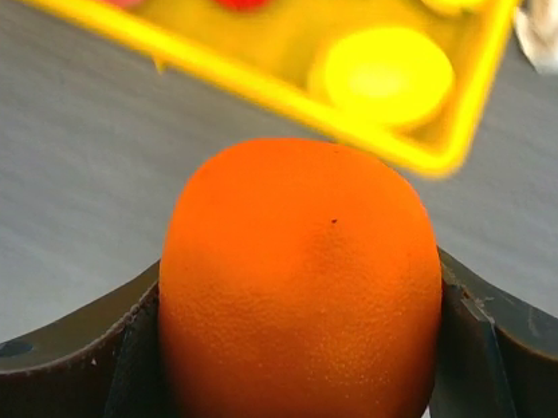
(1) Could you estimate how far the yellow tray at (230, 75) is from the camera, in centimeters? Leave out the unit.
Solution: 28.8
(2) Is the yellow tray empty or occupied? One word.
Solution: Occupied
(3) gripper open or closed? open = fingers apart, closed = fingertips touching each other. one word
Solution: Open
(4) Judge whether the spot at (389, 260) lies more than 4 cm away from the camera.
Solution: yes
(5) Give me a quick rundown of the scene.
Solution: A large orange, round fruit-like object sits between the dark gripper fingers in the foreground. Behind it is a yellow tray on a grey surface, with a rounded yellow item and a red item in it. The background is blurry.
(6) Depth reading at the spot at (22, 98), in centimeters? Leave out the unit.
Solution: 33.9
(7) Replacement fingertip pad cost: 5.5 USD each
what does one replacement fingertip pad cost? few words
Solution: 5.5 USD each
